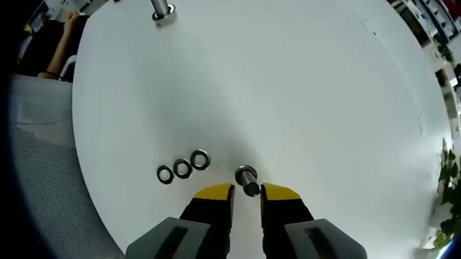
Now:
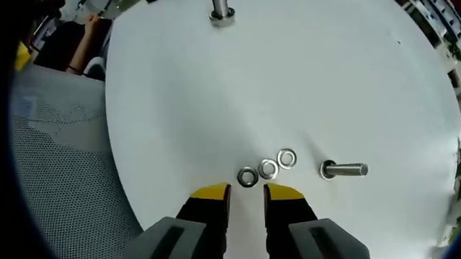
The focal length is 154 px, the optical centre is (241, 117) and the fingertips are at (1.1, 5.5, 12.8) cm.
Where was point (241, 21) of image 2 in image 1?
[183, 18]
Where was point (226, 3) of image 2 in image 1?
[165, 3]
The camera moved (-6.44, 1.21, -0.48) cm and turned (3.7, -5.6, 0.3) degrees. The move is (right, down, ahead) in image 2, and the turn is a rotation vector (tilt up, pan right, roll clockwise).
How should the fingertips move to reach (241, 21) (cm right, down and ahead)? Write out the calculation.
Match in image 1: (183, 18)
Lens distortion: too large to triangulate
Depth ≈ 19.5 cm
Right of the camera ≈ 0.0 cm
Down from the camera ≈ -14.2 cm
From the fingertips = (right, down, depth) − fingertips = (0.0, -14.2, 19.5) − (1.1, 5.5, 12.8) = (-1.1, -19.7, 6.7) cm
Between the fingers? no
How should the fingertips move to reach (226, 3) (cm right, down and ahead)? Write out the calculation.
Match in image 1: (165, 3)
Lens distortion: too large to triangulate
Depth ≈ 16.4 cm
Right of the camera ≈ -2.1 cm
Down from the camera ≈ -15.2 cm
From the fingertips = (right, down, depth) − fingertips = (-2.1, -15.2, 16.4) − (1.1, 5.5, 12.8) = (-3.2, -20.7, 3.6) cm
Between the fingers? no
